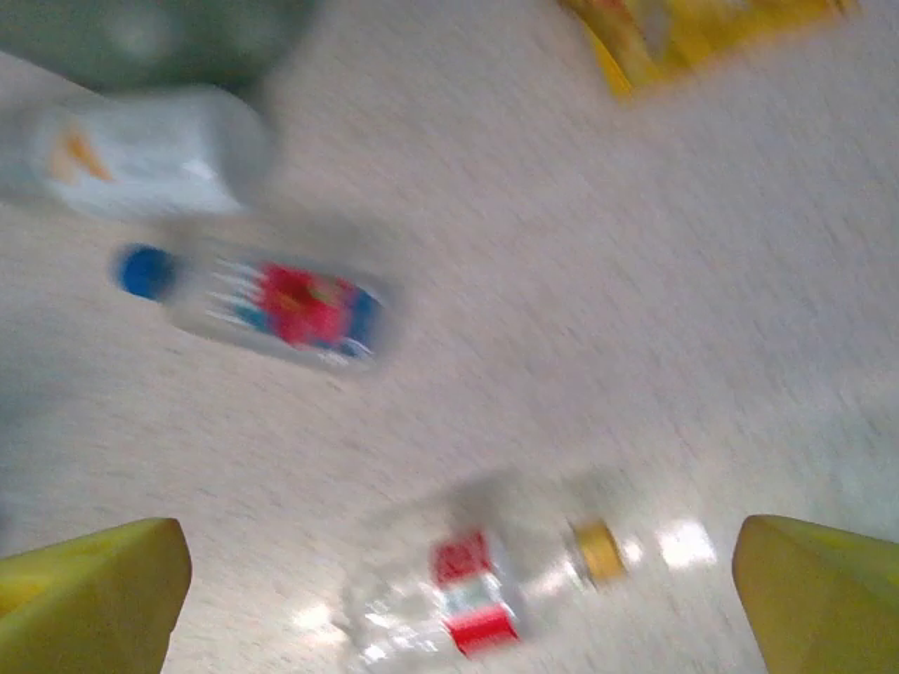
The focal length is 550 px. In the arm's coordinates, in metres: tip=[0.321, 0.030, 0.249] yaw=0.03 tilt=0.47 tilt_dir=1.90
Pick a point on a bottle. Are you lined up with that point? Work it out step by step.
Bottle: pixel (186, 150)
Where the gripper would land: (518, 397)
Error right in the image ~ -0.161 m
Error up in the image ~ 0.132 m
Image right, in the arm's axes = (cos(yaw), sin(yaw)) = (cos(0.03), sin(0.03)) = (1.000, 0.030)
Image up, in the arm's axes = (-sin(yaw), cos(yaw)) = (-0.030, 1.000)
Move = error right * image right + error up * image up = -0.161 * (1.000, 0.030) + 0.132 * (-0.030, 1.000) = (-0.165, 0.127) m
New position = tip + move = (0.321, 0.030) + (-0.165, 0.127) = (0.156, 0.157) m
Distance to move = sqrt((-0.165)**2 + 0.127**2) = 0.208 m
Lined up (within 0.02 m)? 0.208 >= 0.02, so no
